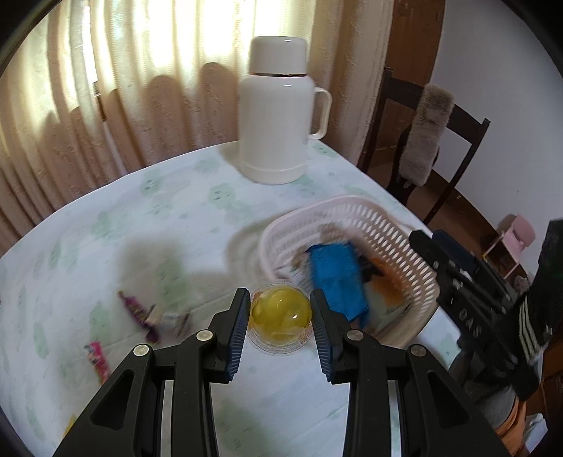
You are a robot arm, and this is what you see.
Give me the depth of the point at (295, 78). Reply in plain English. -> The point at (295, 78) is at a depth of 9.4 in.
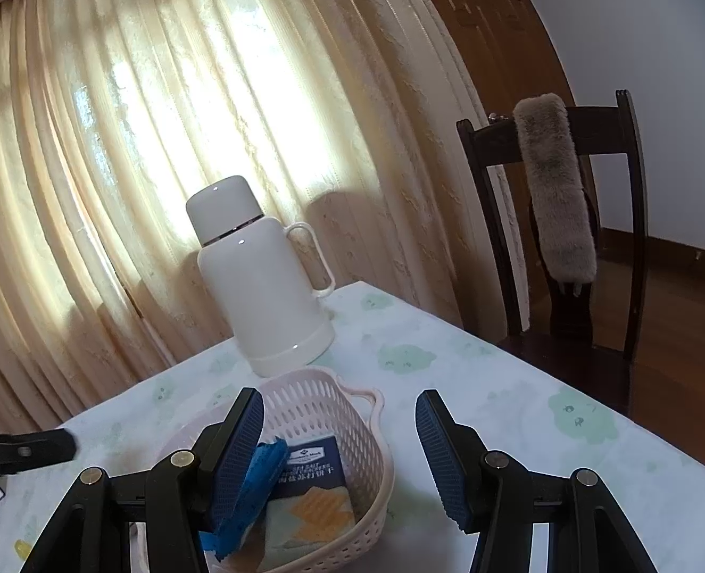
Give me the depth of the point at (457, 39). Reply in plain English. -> The point at (457, 39) is at a depth of 42.2 in.
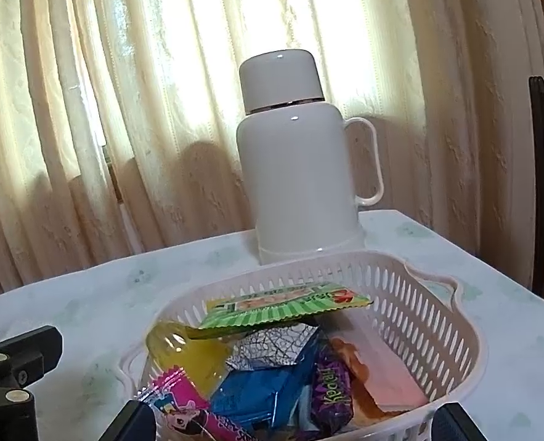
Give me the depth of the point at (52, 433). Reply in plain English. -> The point at (52, 433) is at a depth of 8.8 in.
